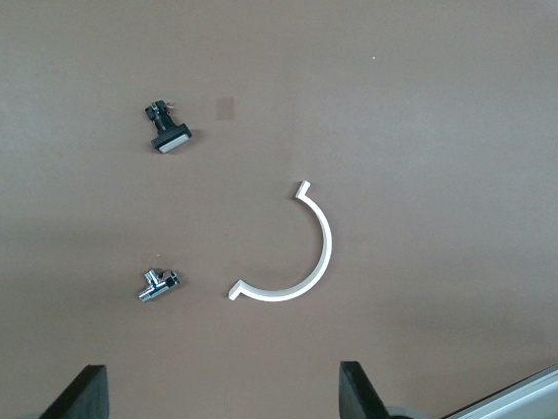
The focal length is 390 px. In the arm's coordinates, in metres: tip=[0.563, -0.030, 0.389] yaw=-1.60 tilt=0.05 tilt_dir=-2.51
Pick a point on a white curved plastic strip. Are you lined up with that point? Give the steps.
White curved plastic strip: pixel (268, 295)
Where the gripper would land: (234, 232)
Error right in the image ≈ 0.046 m
Error up in the image ≈ -0.090 m
Image right, in the arm's axes = (cos(yaw), sin(yaw)) = (cos(-1.60), sin(-1.60)) = (-0.029, -1.000)
Image up, in the arm's axes = (-sin(yaw), cos(yaw)) = (1.000, -0.029)
Move = error right × image right + error up × image up = 0.046 × (-0.029, -1.000) + (-0.090) × (1.000, -0.029) = (-0.091, -0.043) m
Target = tip + move = (0.563, -0.030) + (-0.091, -0.043) = (0.472, -0.073) m
Length of the move = √((-0.091)² + (-0.043)²) = 0.101 m
Lined up (within 0.02 m)? 0.101 ≥ 0.02, so no
